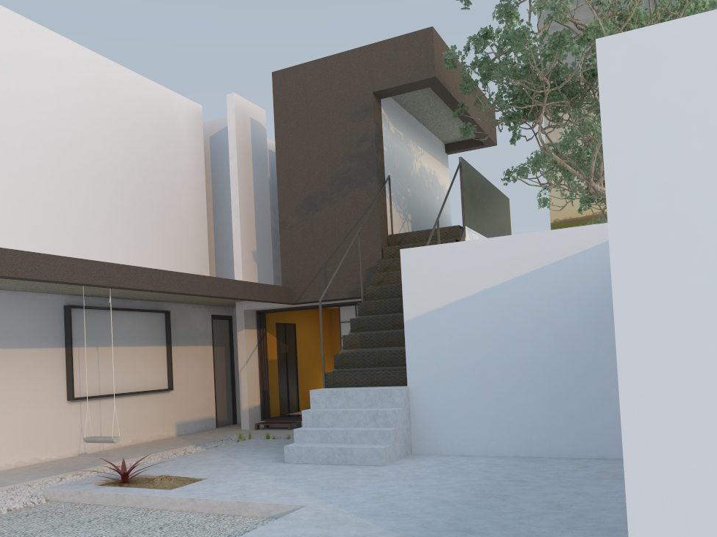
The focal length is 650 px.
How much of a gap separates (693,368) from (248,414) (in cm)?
924

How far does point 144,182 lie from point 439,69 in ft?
15.9

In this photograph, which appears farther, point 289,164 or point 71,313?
point 289,164

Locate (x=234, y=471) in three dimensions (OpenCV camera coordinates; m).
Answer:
(-1.25, 2.03, 6.30)

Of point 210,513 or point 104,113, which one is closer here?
point 210,513

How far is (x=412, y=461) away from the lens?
639 centimetres

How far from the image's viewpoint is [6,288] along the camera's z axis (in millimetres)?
7720

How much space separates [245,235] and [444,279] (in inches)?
207

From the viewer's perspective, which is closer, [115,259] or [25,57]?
[25,57]

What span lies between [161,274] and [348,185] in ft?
11.3

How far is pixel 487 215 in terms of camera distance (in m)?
10.9

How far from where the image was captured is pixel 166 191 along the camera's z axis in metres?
10.8

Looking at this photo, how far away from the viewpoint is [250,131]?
11792 millimetres

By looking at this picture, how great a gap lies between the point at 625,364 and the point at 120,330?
8440 mm

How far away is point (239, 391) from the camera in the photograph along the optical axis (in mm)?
11827

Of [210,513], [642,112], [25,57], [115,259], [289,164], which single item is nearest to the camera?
[642,112]

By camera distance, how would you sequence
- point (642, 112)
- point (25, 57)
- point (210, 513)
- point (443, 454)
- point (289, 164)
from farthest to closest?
point (289, 164)
point (25, 57)
point (443, 454)
point (210, 513)
point (642, 112)

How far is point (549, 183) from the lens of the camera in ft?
31.3

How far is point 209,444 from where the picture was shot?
923cm

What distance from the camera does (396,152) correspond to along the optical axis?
10.6m

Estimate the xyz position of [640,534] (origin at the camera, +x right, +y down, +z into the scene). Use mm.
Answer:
(1025, 963, 2269)

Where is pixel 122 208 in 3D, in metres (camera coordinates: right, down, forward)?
(-3.57, -0.90, 9.87)

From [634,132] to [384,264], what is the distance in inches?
272
